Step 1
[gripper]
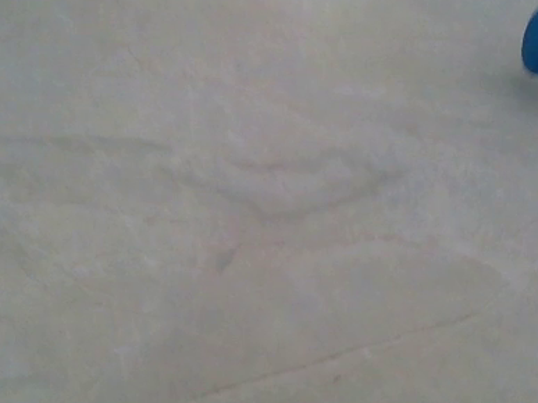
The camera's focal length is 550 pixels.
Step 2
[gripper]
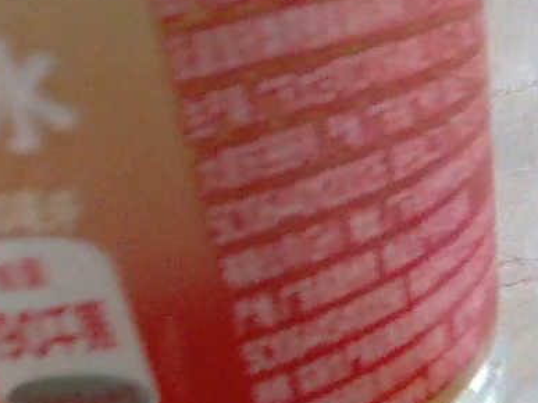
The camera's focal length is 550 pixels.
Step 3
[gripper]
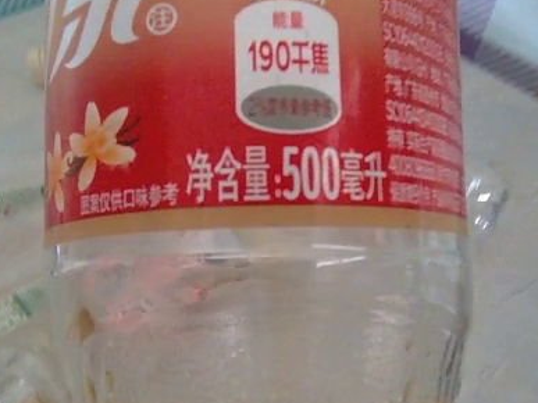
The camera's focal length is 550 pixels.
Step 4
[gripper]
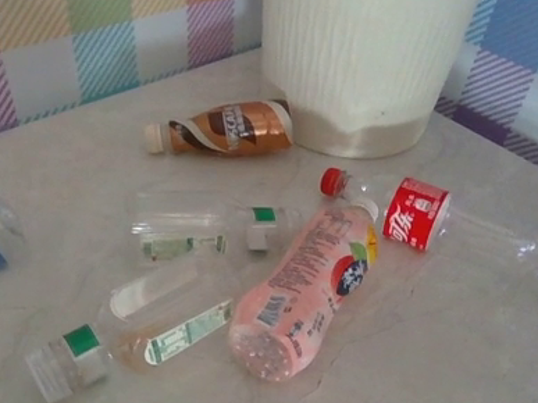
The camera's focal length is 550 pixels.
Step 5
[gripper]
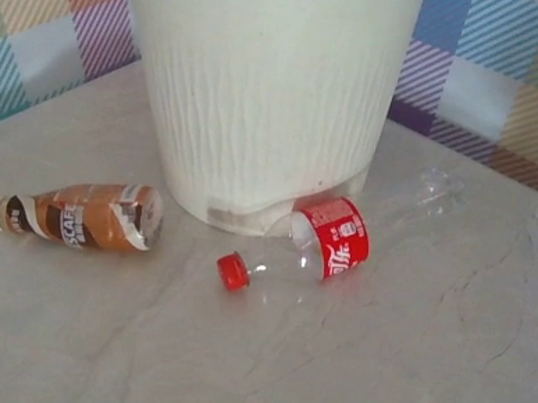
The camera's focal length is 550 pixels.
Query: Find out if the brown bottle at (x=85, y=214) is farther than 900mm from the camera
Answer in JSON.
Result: {"result": false}
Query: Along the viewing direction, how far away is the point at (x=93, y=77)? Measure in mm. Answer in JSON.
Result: {"result_mm": 765}
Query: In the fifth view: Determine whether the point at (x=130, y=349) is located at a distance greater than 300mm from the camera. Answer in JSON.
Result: {"result": true}
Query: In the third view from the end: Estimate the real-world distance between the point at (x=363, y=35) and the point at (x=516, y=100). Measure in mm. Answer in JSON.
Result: {"result_mm": 566}
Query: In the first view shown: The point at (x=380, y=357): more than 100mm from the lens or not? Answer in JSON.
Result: {"result": true}
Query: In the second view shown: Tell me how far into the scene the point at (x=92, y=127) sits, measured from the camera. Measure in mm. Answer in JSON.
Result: {"result_mm": 61}
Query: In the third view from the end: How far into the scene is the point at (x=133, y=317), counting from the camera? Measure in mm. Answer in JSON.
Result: {"result_mm": 59}
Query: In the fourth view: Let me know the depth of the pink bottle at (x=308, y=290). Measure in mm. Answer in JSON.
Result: {"result_mm": 415}
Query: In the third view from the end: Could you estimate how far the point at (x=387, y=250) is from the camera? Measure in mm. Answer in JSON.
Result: {"result_mm": 63}
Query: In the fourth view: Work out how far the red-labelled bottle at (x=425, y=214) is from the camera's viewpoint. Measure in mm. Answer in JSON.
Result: {"result_mm": 519}
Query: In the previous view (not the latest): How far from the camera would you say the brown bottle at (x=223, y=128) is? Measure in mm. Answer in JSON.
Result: {"result_mm": 606}
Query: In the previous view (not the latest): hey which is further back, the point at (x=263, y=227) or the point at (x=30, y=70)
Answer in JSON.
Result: {"result": "point at (x=30, y=70)"}
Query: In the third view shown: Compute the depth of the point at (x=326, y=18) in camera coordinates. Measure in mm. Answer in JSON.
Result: {"result_mm": 63}
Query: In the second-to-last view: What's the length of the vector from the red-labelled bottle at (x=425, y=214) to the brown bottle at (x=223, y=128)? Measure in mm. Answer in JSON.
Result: {"result_mm": 236}
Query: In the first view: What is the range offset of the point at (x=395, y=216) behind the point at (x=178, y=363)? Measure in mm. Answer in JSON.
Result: {"result_mm": 43}
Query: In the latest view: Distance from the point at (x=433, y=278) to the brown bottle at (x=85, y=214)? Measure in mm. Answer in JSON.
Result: {"result_mm": 319}
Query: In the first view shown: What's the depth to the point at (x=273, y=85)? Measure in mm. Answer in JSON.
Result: {"result_mm": 263}
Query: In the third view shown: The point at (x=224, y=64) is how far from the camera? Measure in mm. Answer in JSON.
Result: {"result_mm": 60}
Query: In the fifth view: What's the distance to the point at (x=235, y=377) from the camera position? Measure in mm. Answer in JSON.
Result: {"result_mm": 416}
